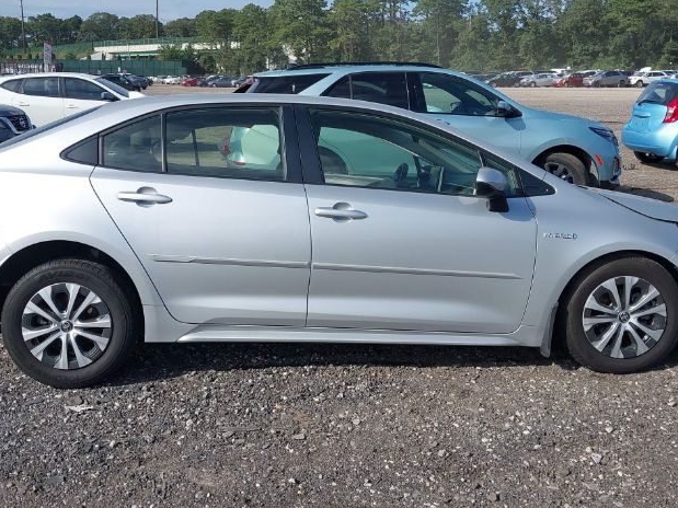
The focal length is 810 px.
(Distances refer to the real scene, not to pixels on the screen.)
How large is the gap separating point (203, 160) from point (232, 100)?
403mm

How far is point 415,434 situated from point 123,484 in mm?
1418

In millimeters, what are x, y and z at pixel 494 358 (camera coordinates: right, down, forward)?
(955, 641, 5038)

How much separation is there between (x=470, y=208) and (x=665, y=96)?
1038 centimetres

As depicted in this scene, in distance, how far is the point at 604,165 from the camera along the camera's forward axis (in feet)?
31.9

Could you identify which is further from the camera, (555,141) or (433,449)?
(555,141)

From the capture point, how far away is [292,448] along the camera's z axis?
3935mm

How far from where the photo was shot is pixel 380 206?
4.44 m

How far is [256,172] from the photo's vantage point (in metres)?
4.51

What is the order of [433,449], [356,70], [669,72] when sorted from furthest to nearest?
1. [669,72]
2. [356,70]
3. [433,449]

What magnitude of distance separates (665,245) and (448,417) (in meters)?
1.60

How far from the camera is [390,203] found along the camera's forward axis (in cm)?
446

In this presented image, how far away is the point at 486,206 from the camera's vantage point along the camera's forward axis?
4.51 m

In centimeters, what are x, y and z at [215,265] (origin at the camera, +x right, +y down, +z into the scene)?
(-67, 6, 438)

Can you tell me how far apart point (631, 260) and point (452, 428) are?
4.73 feet

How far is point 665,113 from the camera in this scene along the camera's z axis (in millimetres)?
13177

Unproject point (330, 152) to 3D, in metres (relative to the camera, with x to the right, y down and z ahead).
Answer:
(-0.05, -0.57, 4.58)

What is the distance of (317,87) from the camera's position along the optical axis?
8983 millimetres

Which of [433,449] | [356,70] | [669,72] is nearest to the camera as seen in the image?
[433,449]

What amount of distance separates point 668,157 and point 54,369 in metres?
11.3

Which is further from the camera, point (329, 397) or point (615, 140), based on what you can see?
point (615, 140)

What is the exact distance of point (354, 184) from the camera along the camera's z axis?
451cm

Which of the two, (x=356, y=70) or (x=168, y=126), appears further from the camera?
(x=356, y=70)
